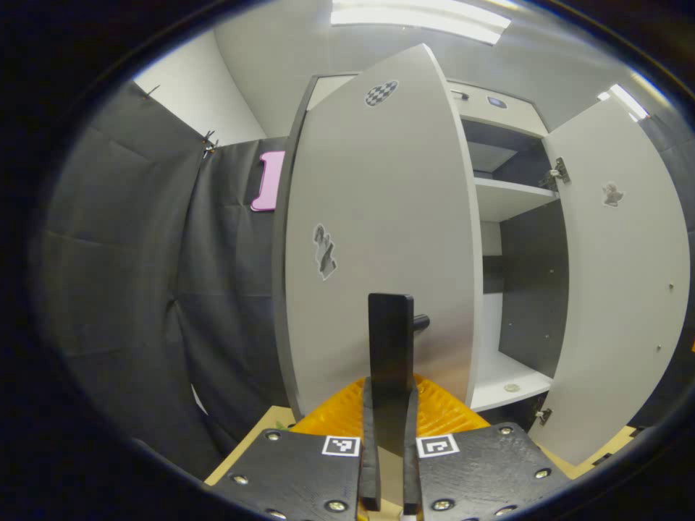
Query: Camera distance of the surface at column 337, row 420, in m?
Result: Estimated at 0.064 m.
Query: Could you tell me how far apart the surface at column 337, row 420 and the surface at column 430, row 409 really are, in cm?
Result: Around 3.4 cm, point to point.
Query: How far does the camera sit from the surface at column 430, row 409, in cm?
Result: The camera is 6.4 cm from the surface at column 430, row 409.
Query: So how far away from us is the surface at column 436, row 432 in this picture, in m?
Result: Close to 0.049 m.
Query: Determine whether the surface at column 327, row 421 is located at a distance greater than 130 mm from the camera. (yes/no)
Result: no
